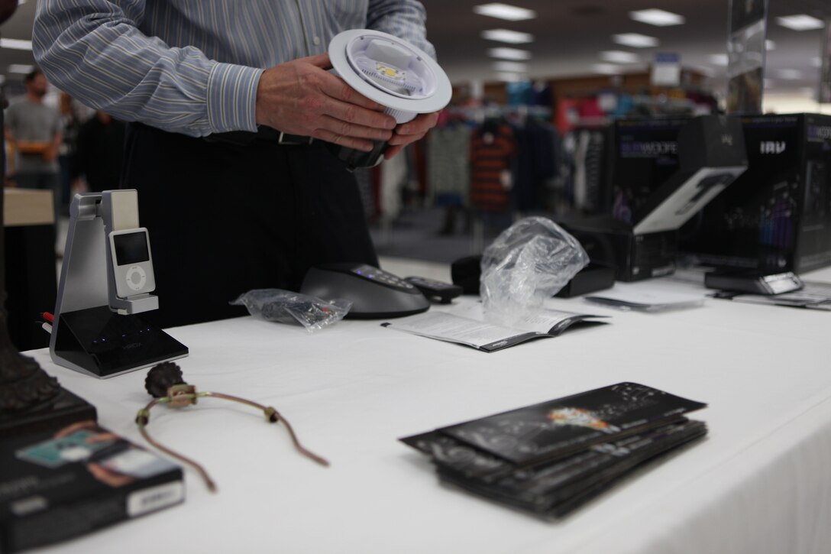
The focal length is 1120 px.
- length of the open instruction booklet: 0.3 m
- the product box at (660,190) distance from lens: 2.0 m
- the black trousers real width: 0.4 m
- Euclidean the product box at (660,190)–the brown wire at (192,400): 1.1 m
